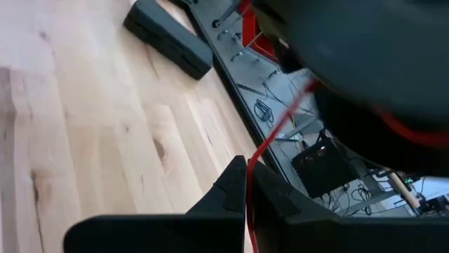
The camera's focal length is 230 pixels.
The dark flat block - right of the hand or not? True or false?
false
